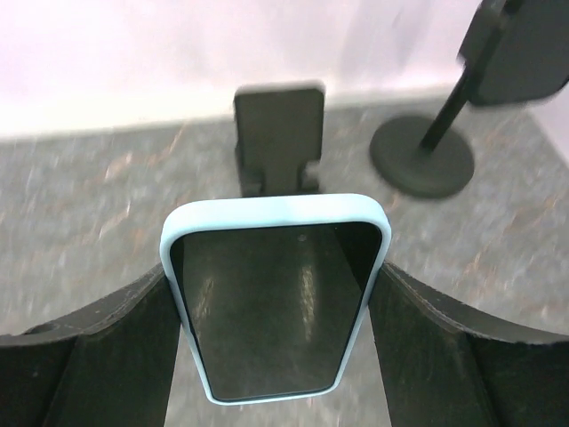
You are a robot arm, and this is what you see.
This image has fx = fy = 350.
Note to self: check how much farther the point at (116, 256) is from the camera than the point at (341, 203). In millimeters, please. Reply in plain English.
I'd say 202 mm.

Note to self: check how much farther the point at (483, 244) is from the camera than the point at (167, 358). In millimeters, please. Reply in plain English.
I'd say 223 mm.

Note to self: check how much farther the point at (254, 175) is from the camera than the point at (510, 85). In millimeters, please. Reply in plain English.
I'd say 66 mm.

Guess how far the point at (548, 231) is from the lens. In millimeters, please. Reply in plain English.
The point at (548, 231) sits about 351 mm away.

What's the spatial distance between the point at (116, 256) and the point at (341, 203)? In millimeters, please. Reply in plain English.
Roughly 266 mm.

